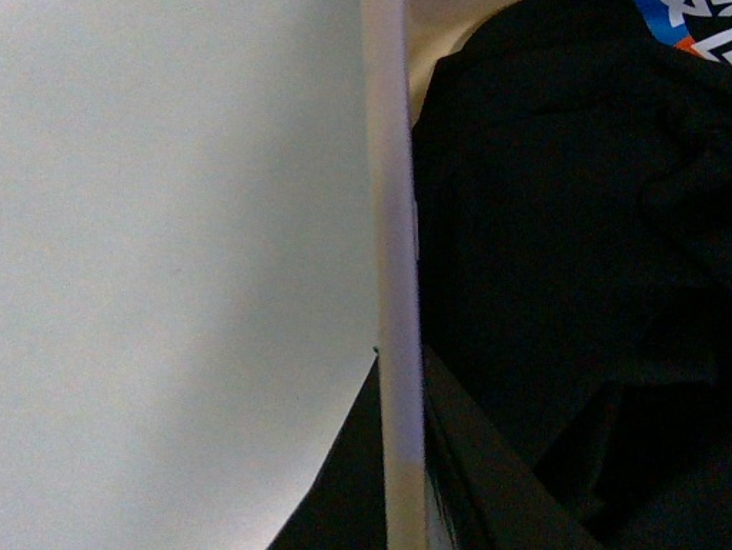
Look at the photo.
Measure the spot at pixel (116, 320) to the spot at pixel (297, 83), straight line. (in centimeters) Tell me briefly.
=> Close to 16.0 centimeters.
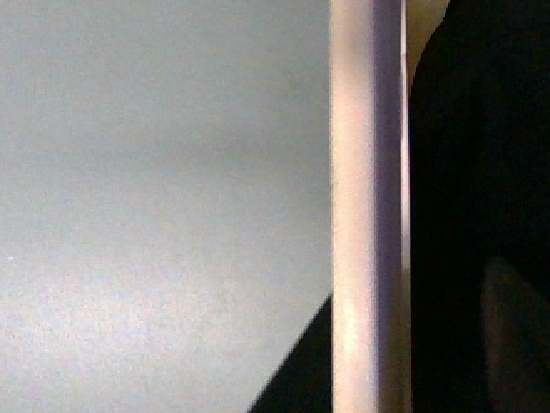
Measure the spot at pixel (161, 355) to the spot at pixel (540, 308), straight line. (in centimeters) Tell me briefly.
=> Close to 22.9 centimeters.
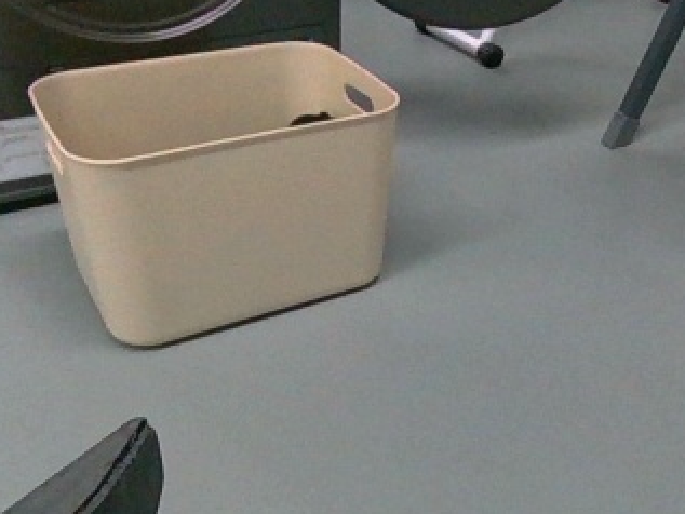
Measure the spot at pixel (379, 160) to the spot at pixel (130, 337), straight line. (in centimeters) Tell me briefly.
=> Close to 34.8 centimeters.
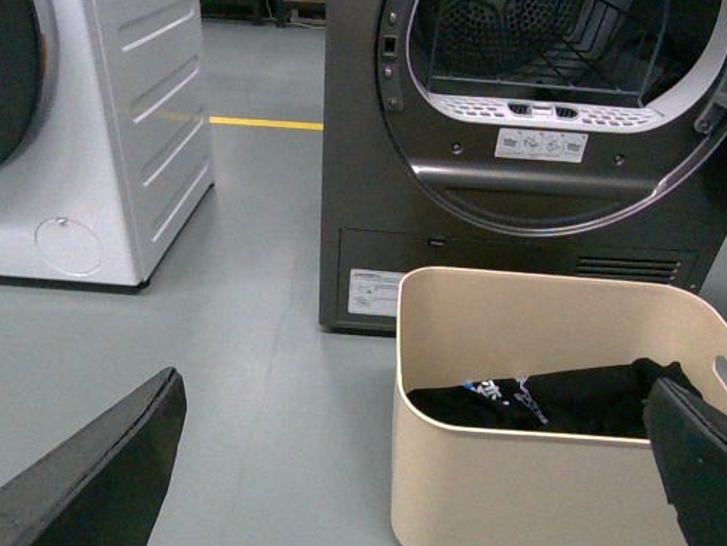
Measure the spot at pixel (605, 258) to the spot at pixel (421, 183), straight line. (in centimeters) Tell me briefly.
=> Close to 29.9 centimeters.
